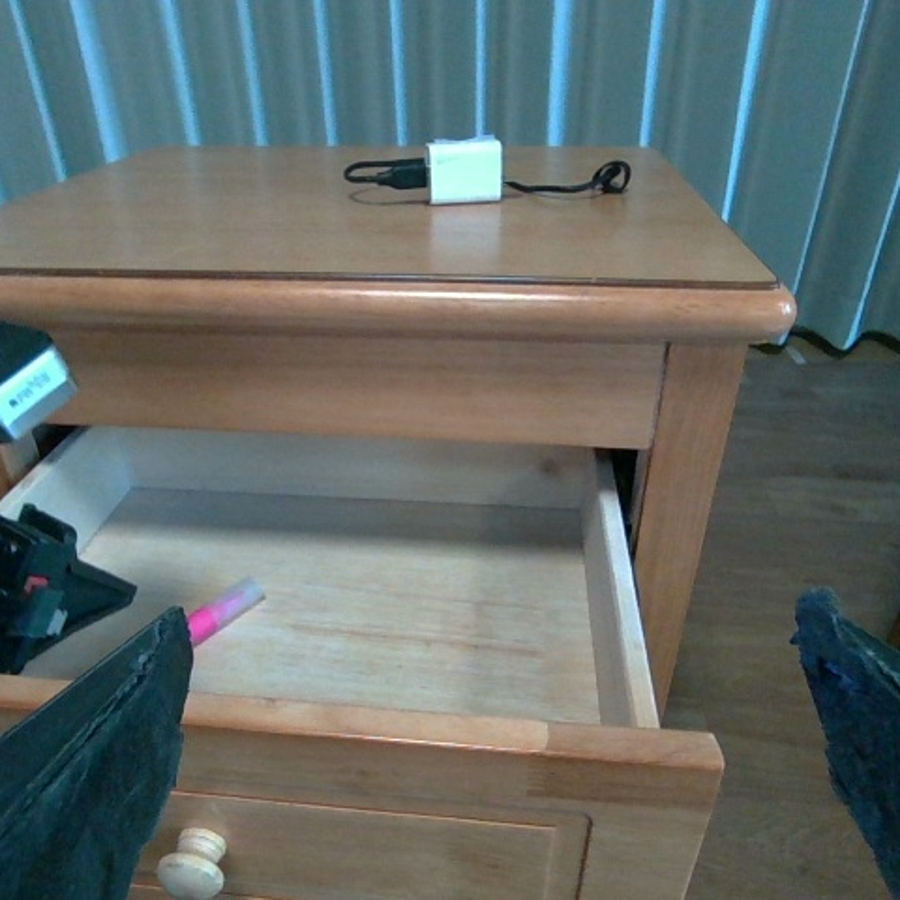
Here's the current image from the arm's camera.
required lateral move for the drawer at (617, 599) = right
fingers to the drawer at (617, 599) forward along the tool axis (centimetres) = 19.7
